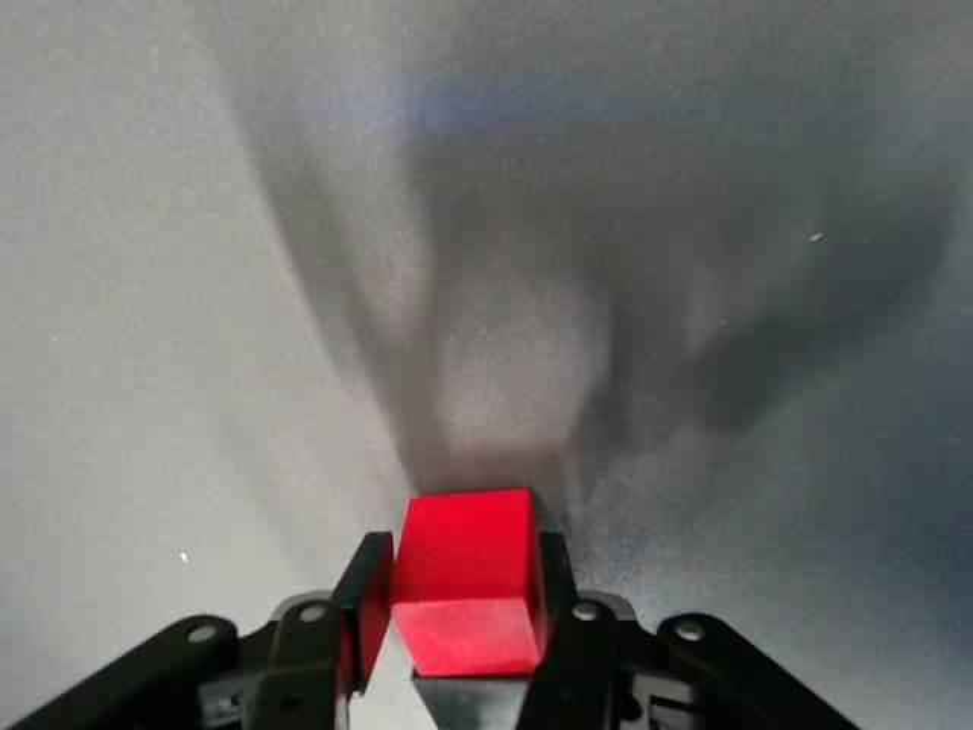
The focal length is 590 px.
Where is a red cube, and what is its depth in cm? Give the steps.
Location: (467, 612)
Endpoints: (458, 494), (472, 675)
Span in pixels = sqrt((472 - 458)^2 + (675 - 494)^2) = 182 px
Real span ≈ 4.5 cm
Distance from the camera = focal length * real span / span in pixels = 590 * 4.5 / 182 = 14.6 cm
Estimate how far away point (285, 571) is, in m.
0.198
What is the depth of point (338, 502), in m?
0.175
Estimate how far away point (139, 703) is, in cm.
9.2
